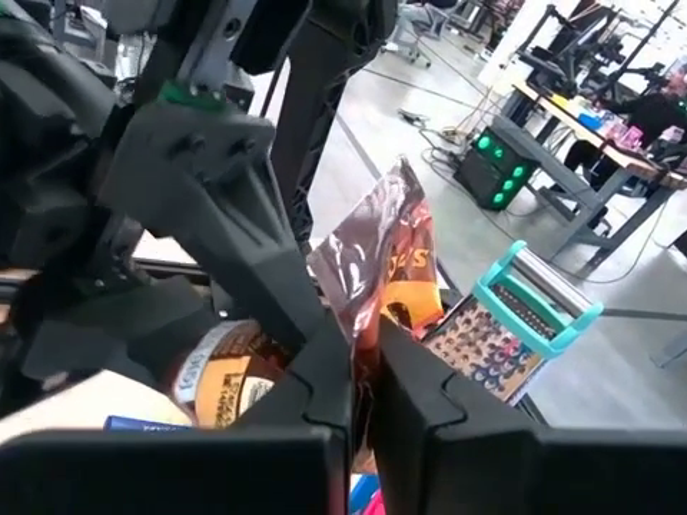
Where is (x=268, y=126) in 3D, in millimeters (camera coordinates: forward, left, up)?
(149, 24, 42)

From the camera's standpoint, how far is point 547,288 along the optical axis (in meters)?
0.510

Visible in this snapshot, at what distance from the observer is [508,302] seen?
0.527m

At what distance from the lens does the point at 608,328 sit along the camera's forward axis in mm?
3037

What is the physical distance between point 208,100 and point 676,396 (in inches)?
131.05

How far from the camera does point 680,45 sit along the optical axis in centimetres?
379.5

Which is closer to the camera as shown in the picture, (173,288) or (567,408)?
(173,288)

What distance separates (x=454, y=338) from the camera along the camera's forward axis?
0.557 meters

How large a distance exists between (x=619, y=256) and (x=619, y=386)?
6.130ft

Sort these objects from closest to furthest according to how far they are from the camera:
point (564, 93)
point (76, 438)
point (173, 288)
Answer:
point (76, 438), point (173, 288), point (564, 93)

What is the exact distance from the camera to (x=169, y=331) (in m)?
0.146

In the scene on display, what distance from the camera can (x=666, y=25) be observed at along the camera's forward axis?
381.2 centimetres

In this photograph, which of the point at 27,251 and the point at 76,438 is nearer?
the point at 76,438

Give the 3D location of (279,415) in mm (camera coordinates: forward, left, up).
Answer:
(61, 8, -21)

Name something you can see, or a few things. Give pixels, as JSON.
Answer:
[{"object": "brown spice packet", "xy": [378, 272]}]

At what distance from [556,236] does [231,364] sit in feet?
13.452

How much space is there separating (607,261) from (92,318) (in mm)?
4365

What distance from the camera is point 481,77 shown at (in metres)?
4.901
